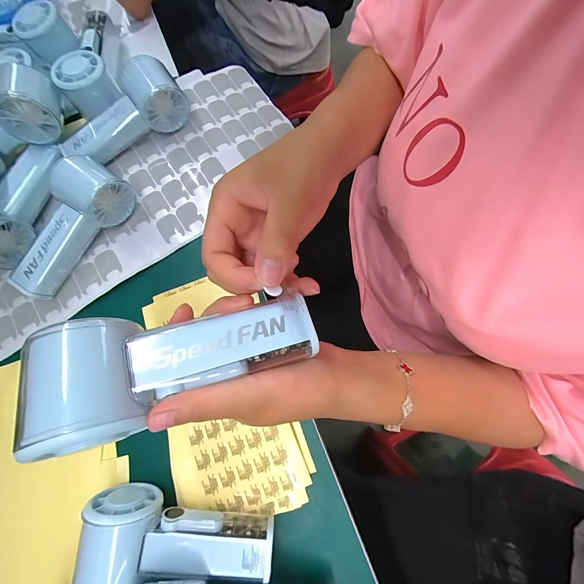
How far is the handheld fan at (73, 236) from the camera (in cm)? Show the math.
Edges: (106, 169), (25, 295)
Actual size ≈ 16.2 cm
Apparent size = √((106 - 25)² + (295 - 169)²) = 150 px
Focal length ≈ 280 px
Depth = focal length · actual size / apparent size = 280 · 16.2 / 150 = 30.2 cm
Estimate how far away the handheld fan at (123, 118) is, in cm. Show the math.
Edges: (150, 56), (69, 156)
Actual size ≈ 15.3 cm
Apparent size = √((150 - 69)² + (156 - 56)²) = 129 px
Depth = focal length · actual size / apparent size = 280 · 15.3 / 129 = 33.2 cm
